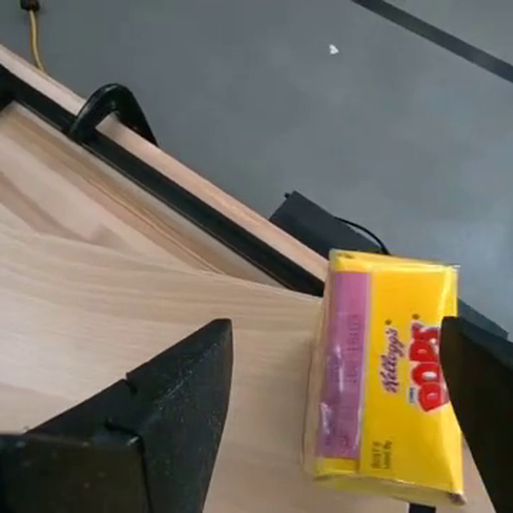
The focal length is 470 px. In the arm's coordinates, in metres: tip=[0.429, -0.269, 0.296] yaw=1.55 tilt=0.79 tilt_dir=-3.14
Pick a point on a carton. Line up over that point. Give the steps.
Carton: pixel (386, 374)
Where the gripper would land: (336, 361)
Offset right in the picture ≈ 0.014 m
Offset up in the picture ≈ -0.004 m
Picture right, in the arm's axes = (cos(yaw), sin(yaw)) = (cos(1.55), sin(1.55)) = (0.021, 1.000)
Picture up, in the arm's axes = (-sin(yaw), cos(yaw)) = (-1.000, 0.021)
Move = offset right × picture right + offset up × picture up = 0.014 × (0.021, 1.000) + (-0.004) × (-1.000, 0.021) = (0.004, 0.014) m
Goal = tip + move = (0.429, -0.269) + (0.004, 0.014) = (0.433, -0.255) m
Length of the move = √(0.004² + 0.014²) = 0.015 m
Lined up already (within 0.02 m)? 0.015 < 0.02, so yes
